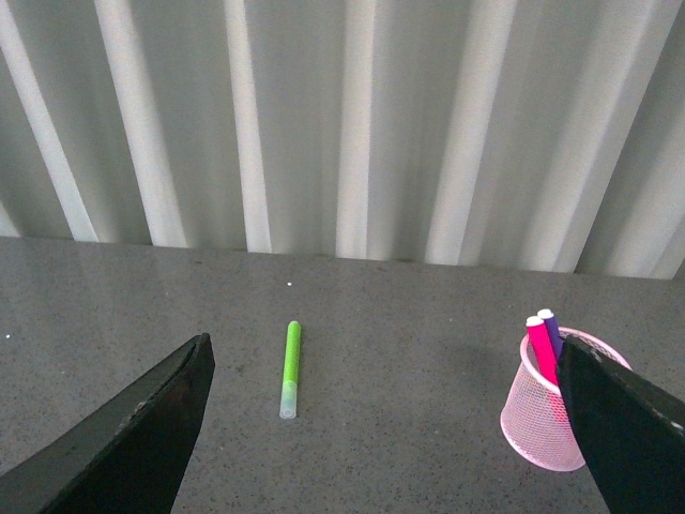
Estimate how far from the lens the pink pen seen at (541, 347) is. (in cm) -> Roughly 37.1 cm
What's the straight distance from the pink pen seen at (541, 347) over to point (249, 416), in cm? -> Roughly 27.9 cm
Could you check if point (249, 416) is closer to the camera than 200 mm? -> No
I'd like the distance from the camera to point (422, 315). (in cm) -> Roughly 56.6 cm
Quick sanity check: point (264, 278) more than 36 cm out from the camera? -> Yes
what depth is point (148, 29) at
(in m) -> Roughly 0.517 m
